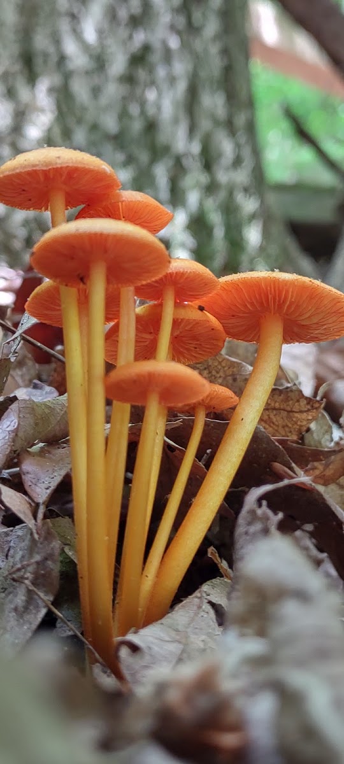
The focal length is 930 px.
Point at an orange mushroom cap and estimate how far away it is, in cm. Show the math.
Position in the image: (99, 245)
Opposite edges: (33, 251), (167, 253)
Apparent size = √((167 − 33)² + (253 − 251)²) = 134 px
True size ≈ 2.1 cm
Depth = focal length × true size ÷ apparent size = 930 × 2.1 ÷ 134 = 14.6 cm
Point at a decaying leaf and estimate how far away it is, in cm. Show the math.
Position in the image: (176, 634)
Opposite edges: (123, 672), (229, 586)
Apparent size = √((229 − 123)² + (672 − 586)²) = 136 px
True size ≈ 2.0 cm
Depth = focal length × true size ÷ apparent size = 930 × 2.0 ÷ 136 = 13.7 cm
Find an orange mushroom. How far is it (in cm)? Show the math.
Position in the image: (95, 267)
Opposite edges: (95, 218), (107, 661)
Apparent size = √((107 − 95)² + (661 − 218)²) = 443 px
True size ≈ 7.1 cm
Depth = focal length × true size ÷ apparent size = 930 × 7.1 ÷ 443 = 14.9 cm
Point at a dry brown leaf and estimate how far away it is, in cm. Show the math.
Position in the image: (278, 405)
Opposite edges: (195, 363), (311, 423)
Apparent size = √((311 − 195)² + (423 − 363)²) = 131 px
True size ≈ 2.9 cm
Depth = focal length × true size ÷ apparent size = 930 × 2.9 ÷ 131 = 20.6 cm
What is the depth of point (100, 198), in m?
0.164
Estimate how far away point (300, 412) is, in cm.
20.7
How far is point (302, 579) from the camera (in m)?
0.111
